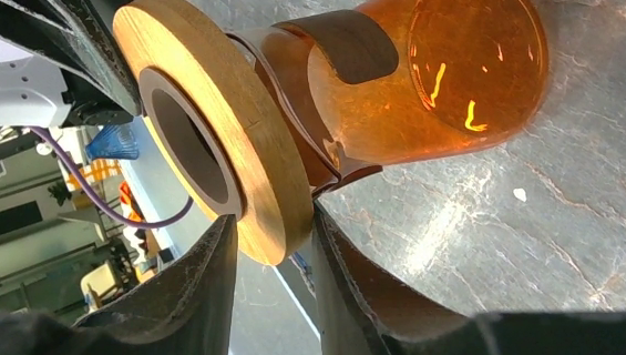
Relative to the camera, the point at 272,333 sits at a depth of 0.604m.
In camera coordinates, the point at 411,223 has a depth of 0.321m.
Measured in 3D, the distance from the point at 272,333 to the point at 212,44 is 0.535m.
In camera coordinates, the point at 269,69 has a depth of 0.156m.
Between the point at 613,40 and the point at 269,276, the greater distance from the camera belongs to the point at 269,276.
